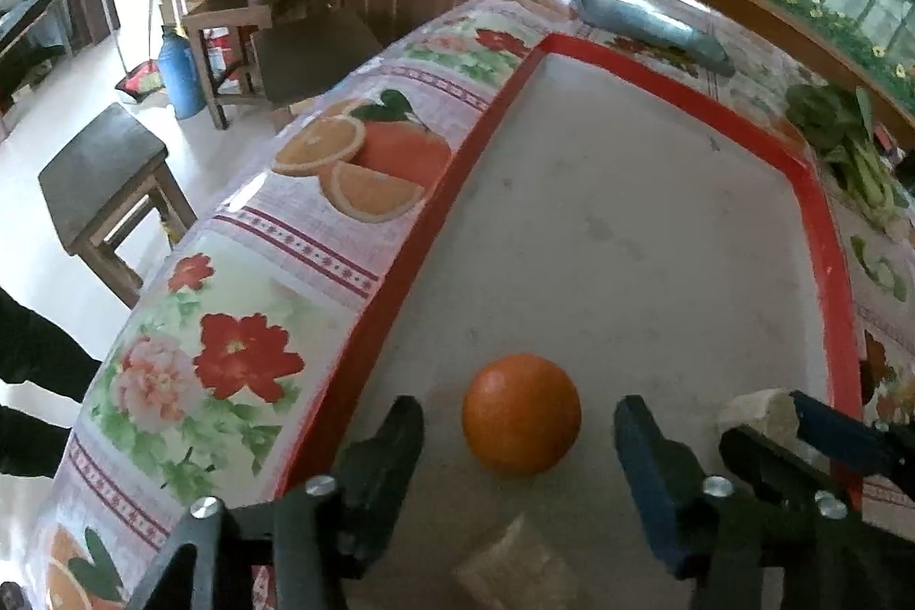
Q: What gripper opening do I need for the orange? [centimetres] Just the number.
A: 3.3
Q: Find the real distance, not the image one, between the pale tan block at (517, 585) and the red-rimmed tray at (836, 264). [centimetres] Just the number.
A: 22.2
Q: Give me the depth of the pale tan block. [centimetres] Just the number.
A: 8.7
Q: Quick one: depth of the red-rimmed tray? [centimetres] Just the number.
A: 18.2
